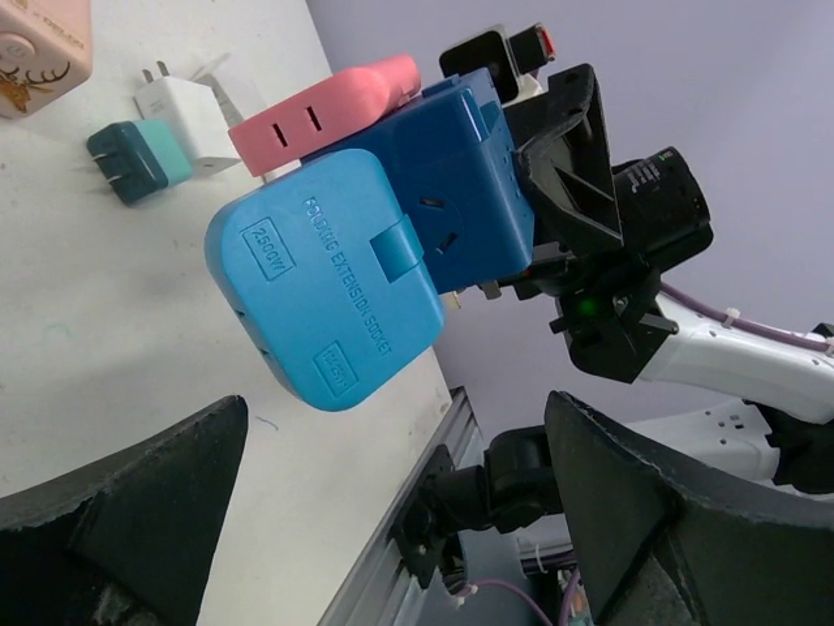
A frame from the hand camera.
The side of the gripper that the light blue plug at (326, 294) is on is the left.
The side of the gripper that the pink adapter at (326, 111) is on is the left.
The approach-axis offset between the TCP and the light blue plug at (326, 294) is 0.014 m.
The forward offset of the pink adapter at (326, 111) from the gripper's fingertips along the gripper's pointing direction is 0.063 m.
